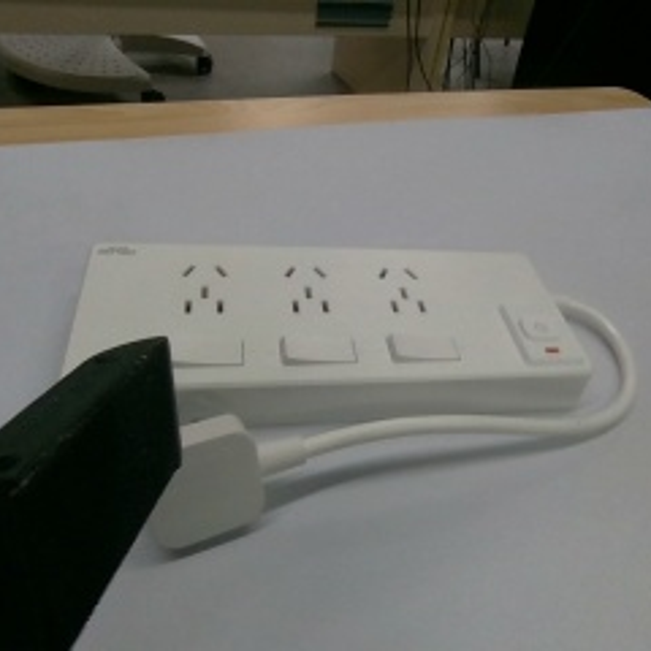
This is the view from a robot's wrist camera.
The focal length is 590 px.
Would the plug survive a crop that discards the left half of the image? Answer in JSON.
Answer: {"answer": "no"}
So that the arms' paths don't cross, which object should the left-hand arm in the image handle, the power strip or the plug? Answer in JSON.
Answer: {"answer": "the plug"}
